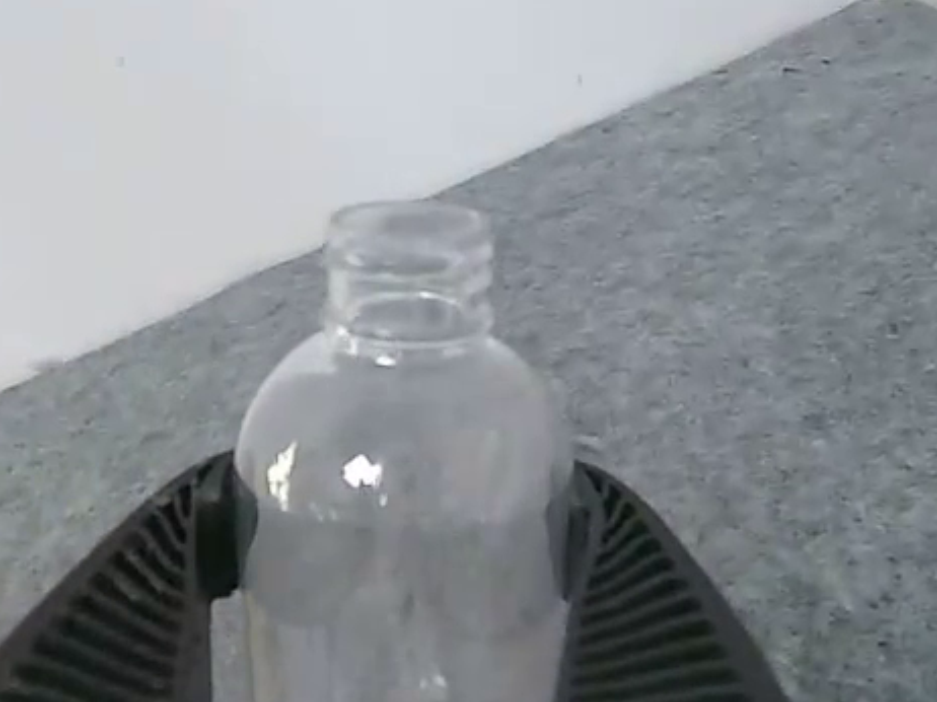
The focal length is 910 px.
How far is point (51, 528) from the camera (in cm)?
38.0
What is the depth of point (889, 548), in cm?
27.0
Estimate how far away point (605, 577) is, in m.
0.104
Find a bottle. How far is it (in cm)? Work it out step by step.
Location: (402, 457)
Opposite edges: (242, 495), (564, 495)
Size in pixels = 564 - 242 = 322 px
Actual size ~ 4.2 cm
Distance from the camera = focal length * actual size / size in pixels = 910 * 4.2 / 322 = 11.9 cm
